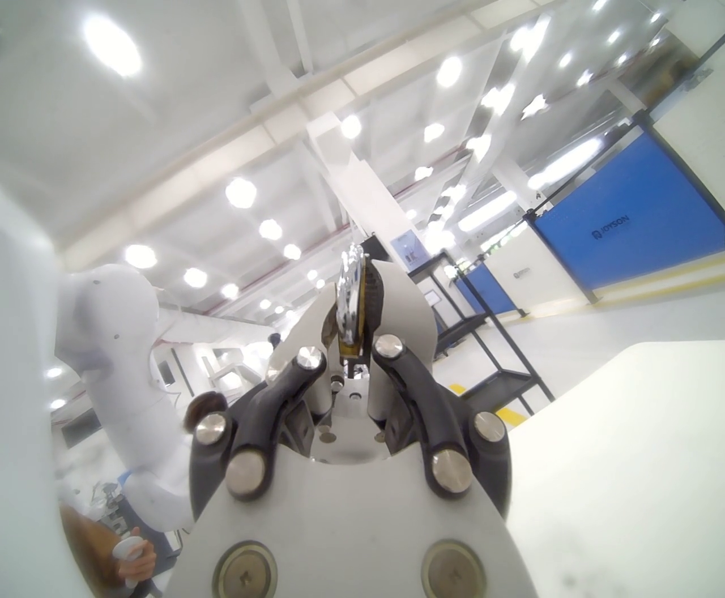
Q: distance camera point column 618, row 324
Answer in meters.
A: roughly 2.013 meters
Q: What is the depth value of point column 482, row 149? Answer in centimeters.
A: roughly 453.4 centimeters
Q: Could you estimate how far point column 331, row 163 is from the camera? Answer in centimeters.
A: roughly 306.2 centimeters
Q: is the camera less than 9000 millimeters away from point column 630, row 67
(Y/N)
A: Y
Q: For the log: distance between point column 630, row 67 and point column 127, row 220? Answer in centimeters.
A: roughly 774.8 centimeters
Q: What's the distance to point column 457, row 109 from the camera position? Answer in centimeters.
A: roughly 387.0 centimeters
